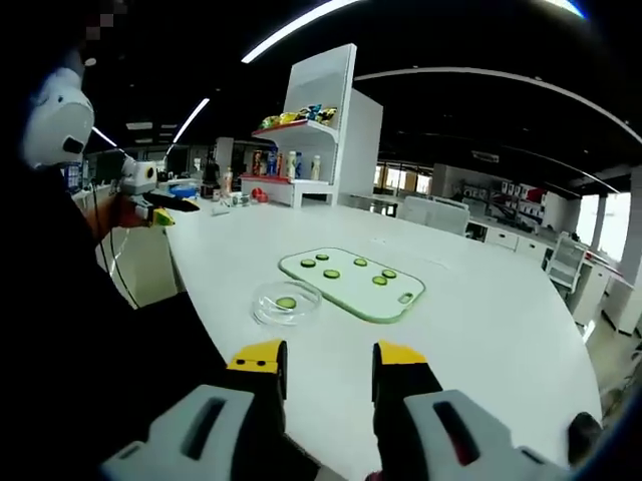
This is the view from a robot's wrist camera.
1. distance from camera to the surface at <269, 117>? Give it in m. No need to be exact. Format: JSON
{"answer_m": 1.45}
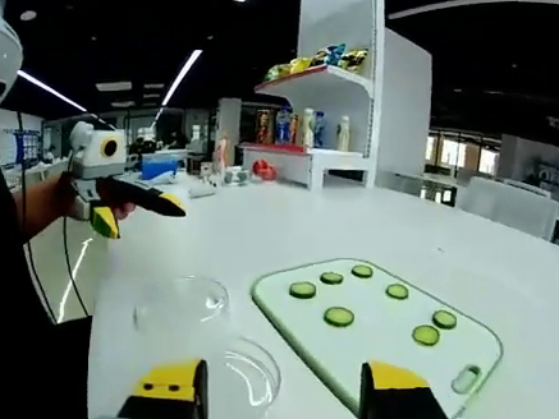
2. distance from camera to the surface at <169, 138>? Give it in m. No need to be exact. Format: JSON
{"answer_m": 6.21}
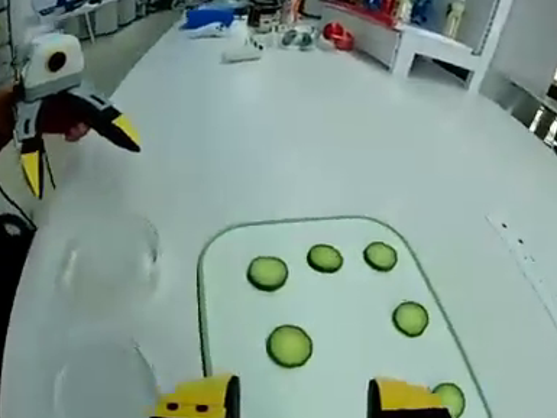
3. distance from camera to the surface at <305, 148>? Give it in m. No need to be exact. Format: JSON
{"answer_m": 0.42}
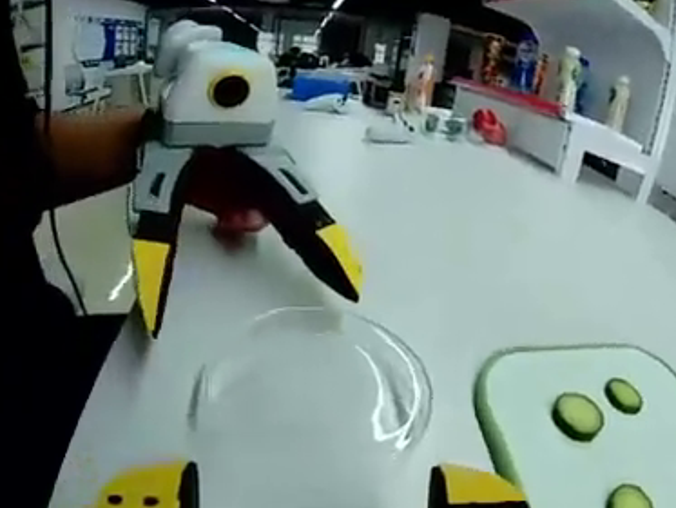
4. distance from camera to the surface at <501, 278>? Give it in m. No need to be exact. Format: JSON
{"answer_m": 0.31}
